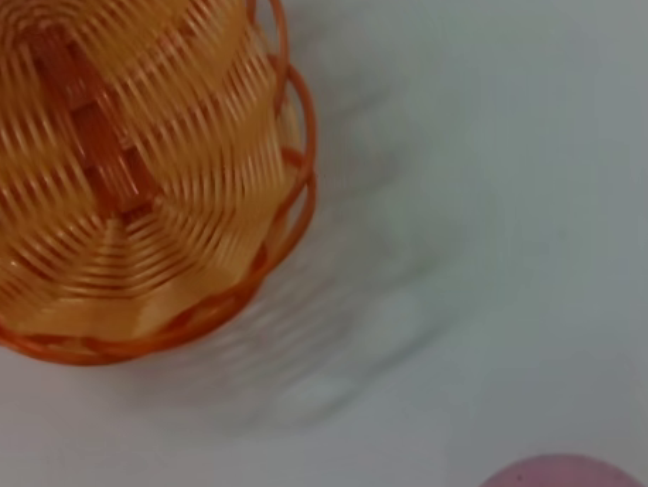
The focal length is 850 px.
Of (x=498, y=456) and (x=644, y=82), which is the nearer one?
(x=498, y=456)

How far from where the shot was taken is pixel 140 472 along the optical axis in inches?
9.20

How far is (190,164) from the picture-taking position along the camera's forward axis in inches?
10.13

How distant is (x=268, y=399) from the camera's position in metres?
0.240

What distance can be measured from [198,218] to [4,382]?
70 mm

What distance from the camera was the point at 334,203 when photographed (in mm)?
264

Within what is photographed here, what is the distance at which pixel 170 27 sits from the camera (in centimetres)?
27.1

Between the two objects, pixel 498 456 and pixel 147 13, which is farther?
pixel 147 13

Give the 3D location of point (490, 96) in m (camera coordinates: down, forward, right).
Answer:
(-0.048, 0.278, 0.055)

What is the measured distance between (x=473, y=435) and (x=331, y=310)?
0.175ft

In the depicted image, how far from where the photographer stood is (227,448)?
236mm

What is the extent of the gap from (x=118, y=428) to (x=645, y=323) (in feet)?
0.500

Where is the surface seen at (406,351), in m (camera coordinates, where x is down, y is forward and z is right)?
(0.031, 0.245, 0.024)

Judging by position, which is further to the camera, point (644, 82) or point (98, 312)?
point (644, 82)

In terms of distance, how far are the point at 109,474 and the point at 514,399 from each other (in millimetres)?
112

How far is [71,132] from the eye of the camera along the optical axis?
0.874 ft

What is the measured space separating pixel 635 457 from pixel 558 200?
3.12 inches

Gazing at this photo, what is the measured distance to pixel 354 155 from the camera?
0.271m

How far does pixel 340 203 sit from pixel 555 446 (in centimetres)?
9.5

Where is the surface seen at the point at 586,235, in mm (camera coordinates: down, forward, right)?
(-2, 258, 80)

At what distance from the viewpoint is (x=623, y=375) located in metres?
0.240
